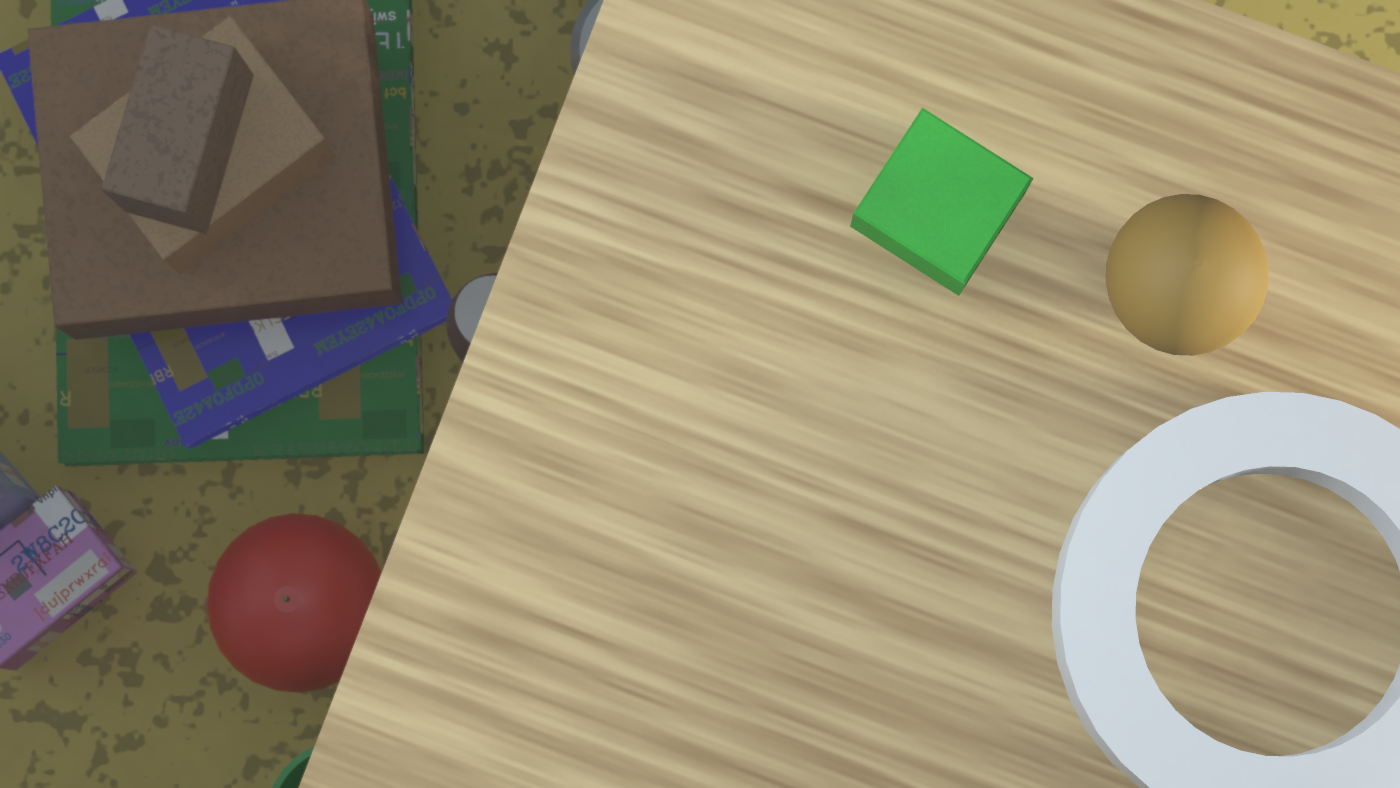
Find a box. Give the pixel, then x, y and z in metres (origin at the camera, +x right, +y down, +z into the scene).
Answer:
(273, 253), at (-0.181, -0.060, 1.472)

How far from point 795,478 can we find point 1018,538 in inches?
2.45

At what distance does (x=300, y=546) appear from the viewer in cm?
147.6

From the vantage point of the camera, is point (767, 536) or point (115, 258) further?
point (115, 258)

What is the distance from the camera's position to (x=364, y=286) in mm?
1471

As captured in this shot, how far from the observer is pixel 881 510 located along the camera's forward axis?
36.82 inches

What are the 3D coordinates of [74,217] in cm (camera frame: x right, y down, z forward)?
(-26.6, -7.5, 147.4)

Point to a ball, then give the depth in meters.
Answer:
(1187,274), 0.898 meters

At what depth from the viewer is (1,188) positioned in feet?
5.116

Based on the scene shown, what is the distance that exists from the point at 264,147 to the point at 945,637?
58.1cm

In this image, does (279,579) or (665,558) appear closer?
(665,558)

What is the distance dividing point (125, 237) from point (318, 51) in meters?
0.114

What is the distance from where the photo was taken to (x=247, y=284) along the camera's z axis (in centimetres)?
147.1

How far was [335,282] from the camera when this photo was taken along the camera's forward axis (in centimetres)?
147.1

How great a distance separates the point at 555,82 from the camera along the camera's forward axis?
1.563 m

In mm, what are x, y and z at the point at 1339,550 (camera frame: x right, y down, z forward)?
(172, 42, 933)

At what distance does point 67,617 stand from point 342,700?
0.608m

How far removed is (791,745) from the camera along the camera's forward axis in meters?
0.929

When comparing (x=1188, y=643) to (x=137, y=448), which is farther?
(x=137, y=448)
